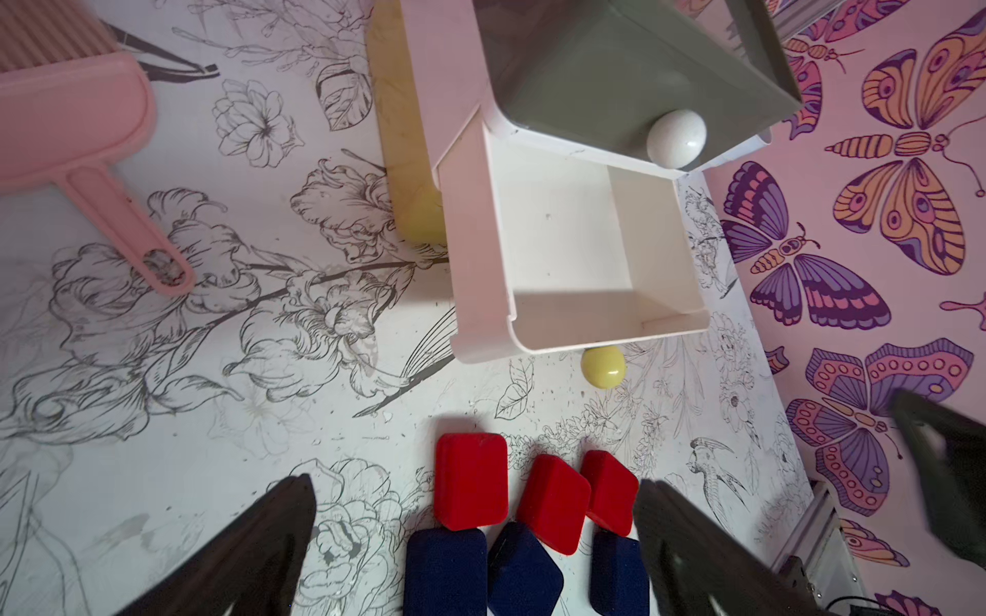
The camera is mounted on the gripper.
Tell me how far into the scene the pink dustpan at (69, 107) sits, measured from the camera. [cm]
From the lens, the pink dustpan at (69, 107) is about 19.2 cm away.
Can you estimate how wide the white knob at (676, 140) actually is (cm)?
The white knob at (676, 140) is roughly 2.9 cm across.
From where this photo was taken, how far away is the white knob at (676, 140) (cm)?
The z-distance from the camera to the white knob at (676, 140) is 18.7 cm.
